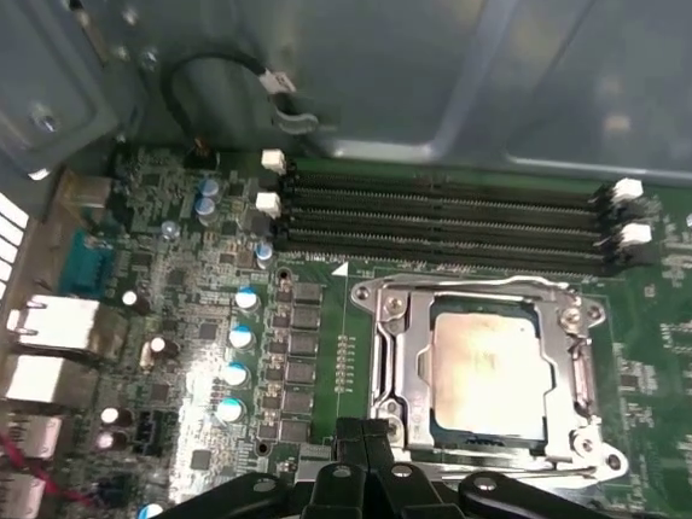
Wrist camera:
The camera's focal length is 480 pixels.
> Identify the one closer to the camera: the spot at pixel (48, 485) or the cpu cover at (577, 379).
the spot at pixel (48, 485)
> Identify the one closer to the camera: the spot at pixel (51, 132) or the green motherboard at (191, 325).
the spot at pixel (51, 132)
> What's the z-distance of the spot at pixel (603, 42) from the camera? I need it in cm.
15.1 centimeters
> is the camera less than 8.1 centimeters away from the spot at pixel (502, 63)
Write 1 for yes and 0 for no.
0
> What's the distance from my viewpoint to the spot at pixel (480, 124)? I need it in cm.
19.2 centimeters
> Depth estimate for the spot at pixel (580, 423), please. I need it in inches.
6.9 inches
